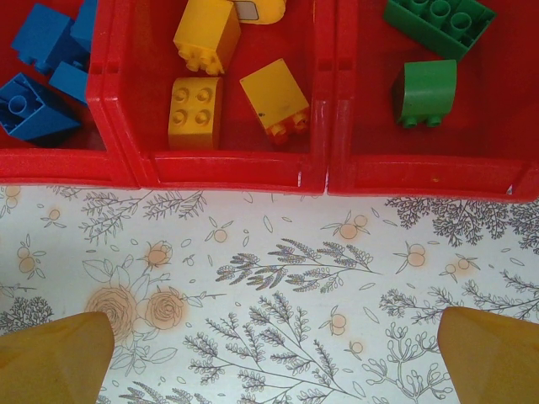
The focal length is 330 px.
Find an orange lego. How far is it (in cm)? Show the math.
Location: (206, 37)
Edges: (179, 25), (235, 45)
Apparent size = √((235 - 179)² + (45 - 25)²) = 59 px
Physical size ≈ 4.2 cm
Distance = focal length × physical size / apparent size = 330 × 4.2 / 59 = 23.5 cm
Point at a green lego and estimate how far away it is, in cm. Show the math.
Location: (425, 84)
Edges: (423, 61), (427, 125)
Apparent size = √((427 - 423)² + (125 - 61)²) = 64 px
Physical size ≈ 4.1 cm
Distance = focal length × physical size / apparent size = 330 × 4.1 / 64 = 21.1 cm
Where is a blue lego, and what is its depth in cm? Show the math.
Location: (34, 113)
Edges: (6, 131), (56, 94)
Apparent size = √((56 - 6)² + (131 - 94)²) = 62 px
Physical size ≈ 4.1 cm
Distance = focal length × physical size / apparent size = 330 × 4.1 / 62 = 21.8 cm
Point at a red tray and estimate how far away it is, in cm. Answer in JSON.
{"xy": [373, 164], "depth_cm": 18.5}
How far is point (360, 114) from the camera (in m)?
0.233
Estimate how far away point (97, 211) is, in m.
0.248
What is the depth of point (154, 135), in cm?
21.1
